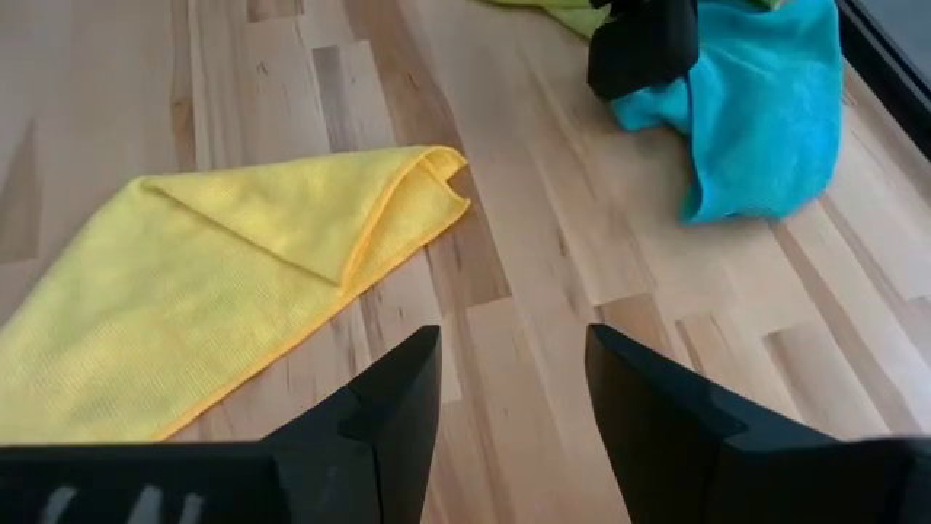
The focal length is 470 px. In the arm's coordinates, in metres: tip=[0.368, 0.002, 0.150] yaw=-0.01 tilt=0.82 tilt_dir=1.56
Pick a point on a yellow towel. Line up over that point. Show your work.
Yellow towel: pixel (218, 291)
Going straight down, the gripper lands at: (490, 428)
Offset right in the picture ≈ -0.158 m
Offset up in the picture ≈ 0.072 m
Picture right, in the arm's axes = (cos(yaw), sin(yaw)) = (cos(-0.01), sin(-0.01)) = (1.000, -0.010)
Picture up, in the arm's axes = (-sin(yaw), cos(yaw)) = (0.010, 1.000)
Move = offset right × picture right + offset up × picture up = -0.158 × (1.000, -0.010) + 0.072 × (0.010, 1.000) = (-0.157, 0.074) m
New position = tip + move = (0.368, 0.002) + (-0.157, 0.074) = (0.211, 0.076) m
Distance to move = √((-0.157)² + 0.074²) = 0.174 m
Lined up already (within 0.02 m)? 0.174 ≥ 0.02, so no
